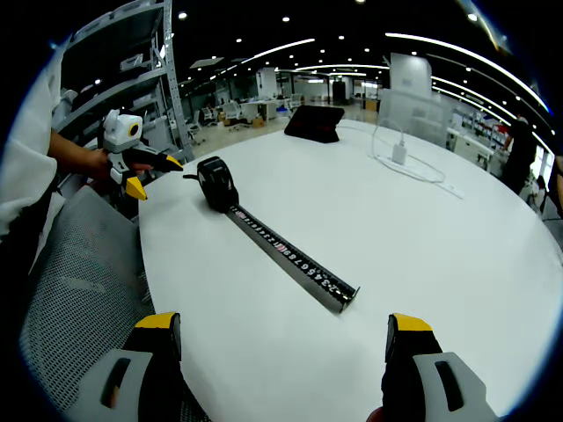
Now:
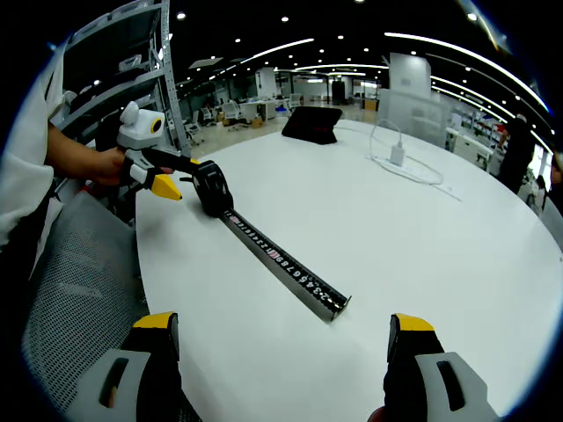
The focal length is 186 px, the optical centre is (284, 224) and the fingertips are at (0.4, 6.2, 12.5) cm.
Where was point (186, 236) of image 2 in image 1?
[191, 231]
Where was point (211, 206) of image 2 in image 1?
[216, 201]
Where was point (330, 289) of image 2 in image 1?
[338, 280]
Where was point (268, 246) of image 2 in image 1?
[275, 240]
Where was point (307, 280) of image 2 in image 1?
[315, 273]
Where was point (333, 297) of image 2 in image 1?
[342, 289]
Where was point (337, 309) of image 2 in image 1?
[346, 300]
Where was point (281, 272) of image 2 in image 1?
[289, 265]
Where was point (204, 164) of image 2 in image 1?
[209, 160]
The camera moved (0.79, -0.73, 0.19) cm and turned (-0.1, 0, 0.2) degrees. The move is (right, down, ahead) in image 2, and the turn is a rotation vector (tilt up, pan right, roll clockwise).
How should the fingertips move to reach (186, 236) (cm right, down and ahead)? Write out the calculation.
Same point in image 1: (191, 231)
Lens distortion: small
Without the rotation = (191, 231) rotated by (0.1, 0, -0.2) degrees = (191, 231)
Parallax in x = 191 - 186 = 5 px, too small to triangulate
Estimated depth ~ 25.4 cm
Right of the camera ~ -14.8 cm
Down from the camera ~ 1.8 cm
From the fingertips = (right, down, depth) - fingertips = (-14.8, 1.8, 25.4) - (0.4, 6.2, 12.5) = (-15.2, -4.4, 12.9) cm
Between the fingers? no
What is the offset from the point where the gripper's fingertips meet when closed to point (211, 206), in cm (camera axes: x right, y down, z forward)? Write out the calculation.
Same point in image 1: (216, 201)
Lens distortion: small
Without the rotation = (216, 201) rotated by (0.1, 0, -0.2) degrees = (216, 201)
Parallax in x = 216 - 211 = 5 px, too small to triangulate
Estimated depth ~ 28.6 cm
Right of the camera ~ -11.9 cm
Down from the camera ~ -2.9 cm
From the fingertips = (right, down, depth) - fingertips = (-11.9, -2.9, 28.6) - (0.4, 6.2, 12.5) = (-12.3, -9.1, 16.1) cm
Between the fingers? no
